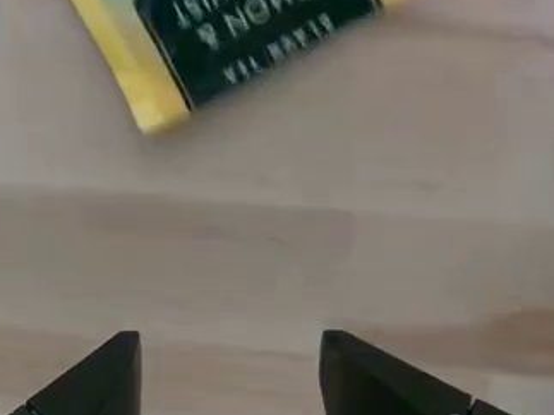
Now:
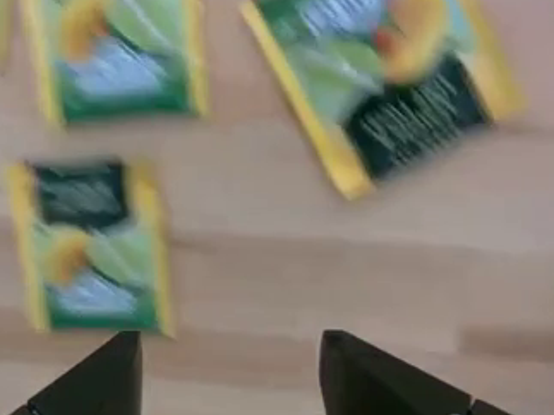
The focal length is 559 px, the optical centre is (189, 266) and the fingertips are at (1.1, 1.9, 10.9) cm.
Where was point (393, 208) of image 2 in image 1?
[226, 148]
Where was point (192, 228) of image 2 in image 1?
out of view
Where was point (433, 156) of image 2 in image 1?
[286, 65]
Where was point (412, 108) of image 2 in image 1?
out of view
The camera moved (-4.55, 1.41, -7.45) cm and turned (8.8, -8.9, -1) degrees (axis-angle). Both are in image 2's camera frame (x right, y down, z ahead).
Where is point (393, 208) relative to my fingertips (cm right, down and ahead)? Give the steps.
Match in image 1: (226, 148)
Lens distortion: small
Without the rotation = (226, 148) rotated by (-8.8, 8.9, 1) degrees = (315, 235)
Parallax in x = 315 − 393 = -78 px
Pixels from centre = 315 − 189 = 126 px
Depth = (focal length × move right − pixels from centre × move ahead) / parallax = (559 × (-4.55) − 126 × (-7.45)) / (-78) = (-2543.45 − (-938.7)) / (-78) = -1604.75 / (-78) = 20.6 cm
Right of the camera = (x − centre x) × depth / focal length = (393 − 189) × 20.6 / 559 = 7.5 cm
Down from the camera = (y − centre y) × depth / focal length = (208 − 266) × 20.6 / 559 = -2.1 cm
From the fingertips = (right, down, depth) − fingertips = (7.5, -2.1, 20.6) − (1.1, 1.9, 10.9) = (6.4, -4.0, 9.7) cm
Is that point where the fingertips would close? no
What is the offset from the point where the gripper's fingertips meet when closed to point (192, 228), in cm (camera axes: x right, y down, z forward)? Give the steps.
Match in image 1: out of view, so can't triangulate
Estimated depth ≈ 22.3 cm
Right of the camera = (x − centre x) × depth / focal length = (192 − 189) × 22.3 / 559 = 0.1 cm
Down from the camera = (y − centre y) × depth / focal length = (228 − 266) × 22.3 / 559 = -1.5 cm
From the fingertips = (right, down, depth) − fingertips = (0.1, -1.5, 22.3) − (1.1, 1.9, 10.9) = (-1.0, -3.4, 11.4) cm
Is that point where the fingertips would close? no
